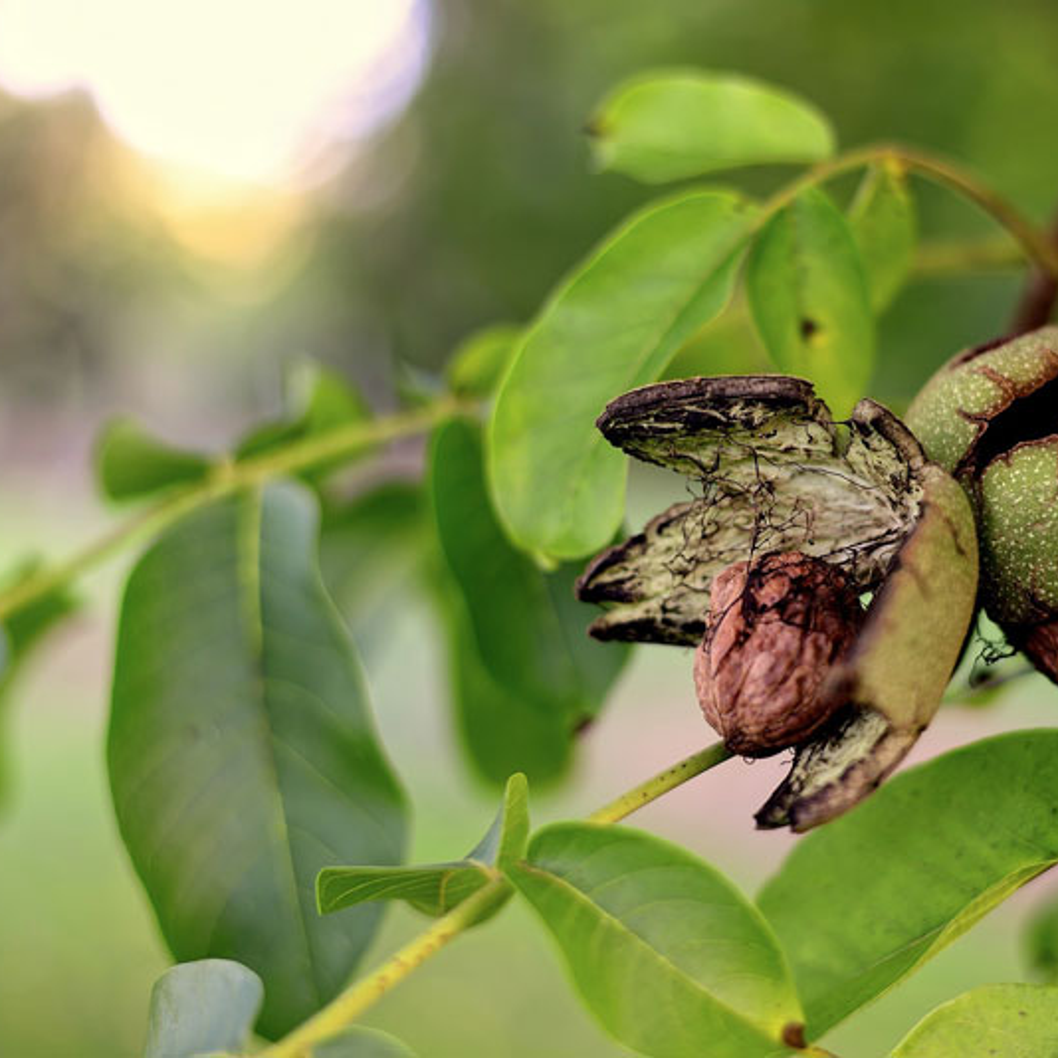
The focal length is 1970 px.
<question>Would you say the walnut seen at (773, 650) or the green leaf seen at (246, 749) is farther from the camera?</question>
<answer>Looks like the green leaf.</answer>
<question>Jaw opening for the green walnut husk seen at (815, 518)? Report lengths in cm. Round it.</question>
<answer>I'd put it at 6 centimeters.</answer>
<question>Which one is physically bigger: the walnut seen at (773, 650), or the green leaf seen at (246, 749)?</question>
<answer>The green leaf is the bigger object.</answer>
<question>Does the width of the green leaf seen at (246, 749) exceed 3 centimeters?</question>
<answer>yes</answer>
